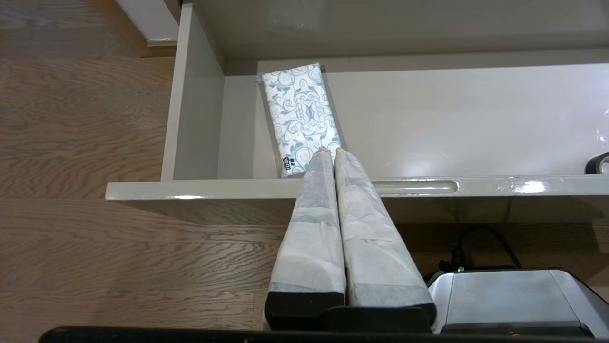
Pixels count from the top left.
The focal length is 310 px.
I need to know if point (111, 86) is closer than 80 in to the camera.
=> Yes.
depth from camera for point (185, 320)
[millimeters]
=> Roughly 853 mm.
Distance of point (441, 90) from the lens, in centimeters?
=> Roughly 56.1 cm.
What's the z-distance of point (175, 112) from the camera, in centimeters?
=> Roughly 40.6 cm.
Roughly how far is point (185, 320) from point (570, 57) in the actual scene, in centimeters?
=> Roughly 105.8 cm.
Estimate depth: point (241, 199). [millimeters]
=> Roughly 319 mm.
